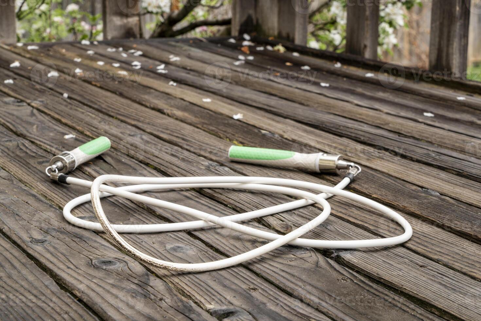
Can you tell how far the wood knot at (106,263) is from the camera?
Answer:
86.0cm
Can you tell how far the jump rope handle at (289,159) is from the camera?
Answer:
111.0cm
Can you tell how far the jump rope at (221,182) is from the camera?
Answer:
103.0cm
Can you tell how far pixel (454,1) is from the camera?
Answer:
158.9cm
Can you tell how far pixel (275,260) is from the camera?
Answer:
87.9cm
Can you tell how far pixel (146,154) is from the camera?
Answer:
117.0cm
